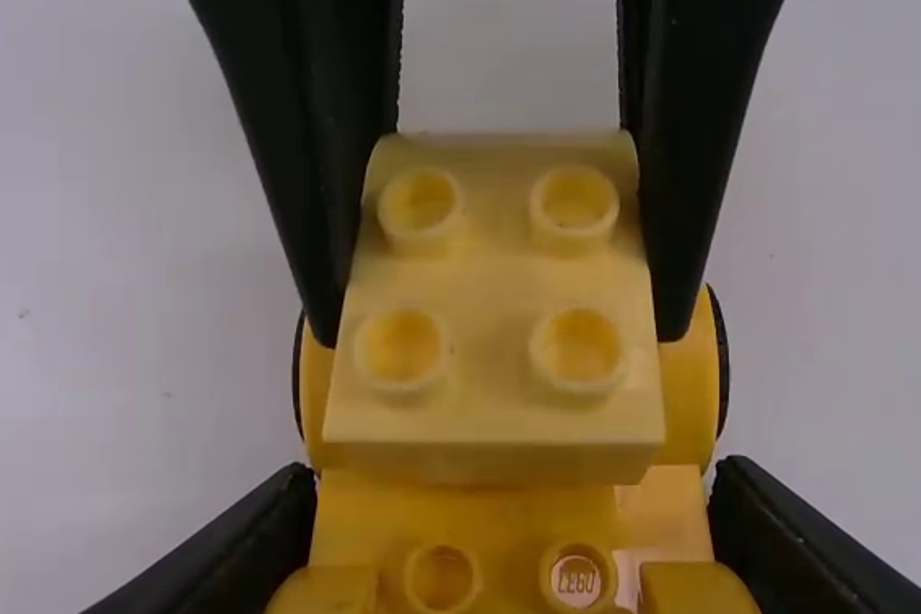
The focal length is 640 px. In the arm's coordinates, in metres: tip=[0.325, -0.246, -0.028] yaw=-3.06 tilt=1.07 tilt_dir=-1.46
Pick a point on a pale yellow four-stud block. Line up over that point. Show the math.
Pale yellow four-stud block: at (493, 377)
Spot straight below the gripper: (518, 497)
Offset right in the image: about 0.000 m
Offset up in the image: about 0.001 m
Image right, in the arm's axes = (cos(yaw), sin(yaw)) = (cos(-3.06), sin(-3.06)) = (-0.997, -0.082)
Image up, in the arm's axes = (-sin(yaw), cos(yaw)) = (0.082, -0.997)
Move = offset right * image right + offset up * image up = 0.000 * (-0.997, -0.082) + 0.001 * (0.082, -0.997) = (0.000, -0.001) m
Target = tip + move = (0.325, -0.246) + (0.000, -0.001) = (0.325, -0.247) m
Length of the move = sqrt(0.000^2 + (-0.001)^2) = 0.001 m
Lined up before moving (within 0.02 m)? 0.001 < 0.02, so yes
